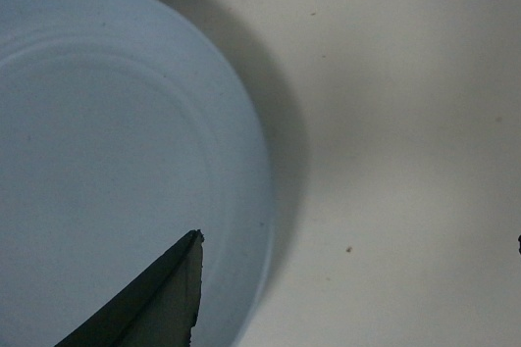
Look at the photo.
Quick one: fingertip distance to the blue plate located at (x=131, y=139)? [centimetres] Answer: 14.8
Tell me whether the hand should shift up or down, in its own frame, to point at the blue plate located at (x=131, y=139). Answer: down
